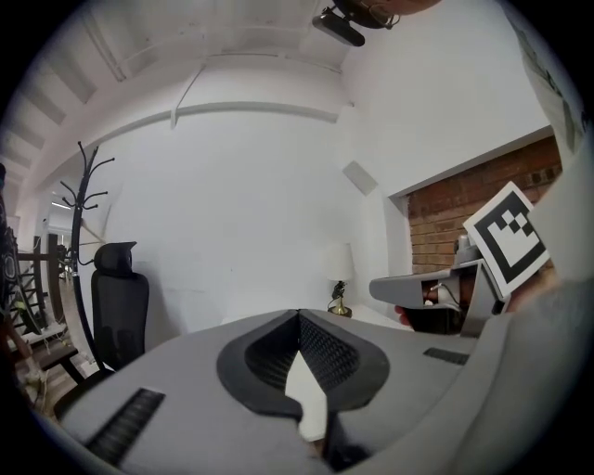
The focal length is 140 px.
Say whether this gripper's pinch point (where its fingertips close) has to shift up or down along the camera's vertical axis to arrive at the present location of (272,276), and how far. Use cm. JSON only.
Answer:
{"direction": "down", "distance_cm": 15.8}

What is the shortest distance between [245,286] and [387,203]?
0.966 m

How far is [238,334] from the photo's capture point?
62 mm

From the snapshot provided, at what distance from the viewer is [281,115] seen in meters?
0.883

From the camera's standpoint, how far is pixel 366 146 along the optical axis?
797mm

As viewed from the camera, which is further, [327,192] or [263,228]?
[327,192]

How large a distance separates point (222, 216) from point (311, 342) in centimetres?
78.7

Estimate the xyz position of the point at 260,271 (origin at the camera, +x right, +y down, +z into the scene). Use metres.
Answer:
(-0.207, 0.184, 0.721)

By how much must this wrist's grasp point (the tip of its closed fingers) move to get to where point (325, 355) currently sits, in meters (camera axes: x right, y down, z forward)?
(0.007, 0.016, -0.043)

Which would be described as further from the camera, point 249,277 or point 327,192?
point 327,192

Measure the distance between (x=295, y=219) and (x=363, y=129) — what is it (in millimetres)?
846

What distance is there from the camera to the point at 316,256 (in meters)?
0.797

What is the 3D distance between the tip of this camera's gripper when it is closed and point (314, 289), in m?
0.711

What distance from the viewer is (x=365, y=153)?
0.787 metres

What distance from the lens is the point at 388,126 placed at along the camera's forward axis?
682 mm

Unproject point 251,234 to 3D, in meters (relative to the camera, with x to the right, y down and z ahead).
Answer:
(-0.255, -0.015, 0.736)

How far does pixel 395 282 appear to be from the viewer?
0.131 m

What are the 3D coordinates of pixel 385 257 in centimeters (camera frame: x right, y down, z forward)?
(51.3, 12.2, 74.9)

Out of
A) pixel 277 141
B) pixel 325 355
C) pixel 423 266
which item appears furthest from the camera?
pixel 277 141

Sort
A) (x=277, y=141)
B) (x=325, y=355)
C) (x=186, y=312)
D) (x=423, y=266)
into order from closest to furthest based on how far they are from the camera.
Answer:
(x=325, y=355), (x=186, y=312), (x=423, y=266), (x=277, y=141)

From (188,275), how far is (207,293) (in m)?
0.145

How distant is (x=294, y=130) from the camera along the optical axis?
34.83 inches

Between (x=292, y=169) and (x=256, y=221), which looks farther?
(x=292, y=169)

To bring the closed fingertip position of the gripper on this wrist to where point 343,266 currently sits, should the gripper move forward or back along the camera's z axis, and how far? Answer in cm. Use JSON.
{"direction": "forward", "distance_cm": 53.0}

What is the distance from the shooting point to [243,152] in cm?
78.2

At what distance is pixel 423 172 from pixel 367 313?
31.45 inches

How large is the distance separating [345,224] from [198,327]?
3.548 feet
